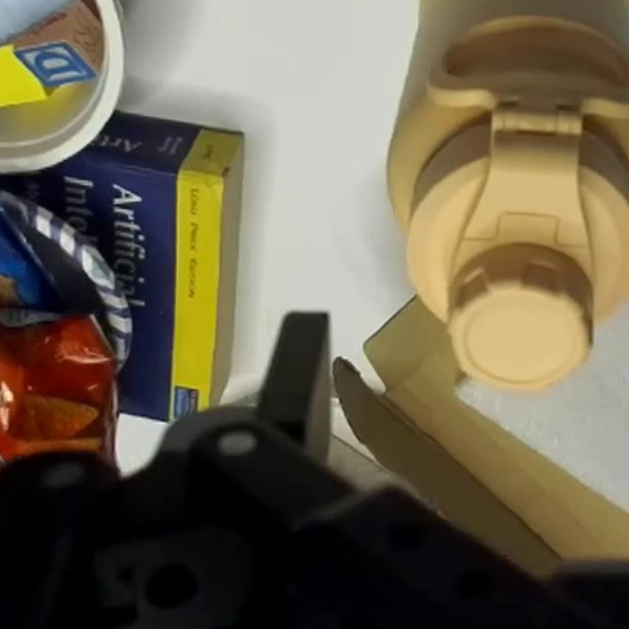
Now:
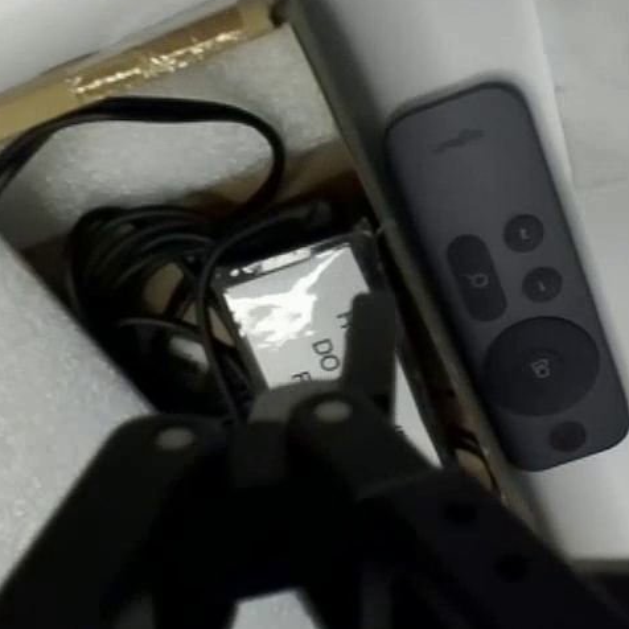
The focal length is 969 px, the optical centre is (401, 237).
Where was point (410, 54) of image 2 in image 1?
out of view
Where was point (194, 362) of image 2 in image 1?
out of view
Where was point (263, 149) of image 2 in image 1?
out of view
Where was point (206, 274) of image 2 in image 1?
out of view
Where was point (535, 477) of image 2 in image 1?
out of view
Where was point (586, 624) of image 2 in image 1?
on the gripper
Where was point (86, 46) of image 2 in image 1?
out of view
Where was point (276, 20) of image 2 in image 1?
out of view
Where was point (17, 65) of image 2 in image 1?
hidden
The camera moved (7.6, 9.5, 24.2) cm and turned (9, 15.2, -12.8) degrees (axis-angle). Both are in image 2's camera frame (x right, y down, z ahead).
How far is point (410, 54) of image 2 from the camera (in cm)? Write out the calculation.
Match in image 1: out of view, so can't triangulate
Depth by eye ≈ 28.7 cm
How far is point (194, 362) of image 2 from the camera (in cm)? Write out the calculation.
Match in image 1: out of view, so can't triangulate
Depth by eye ≈ 31.3 cm
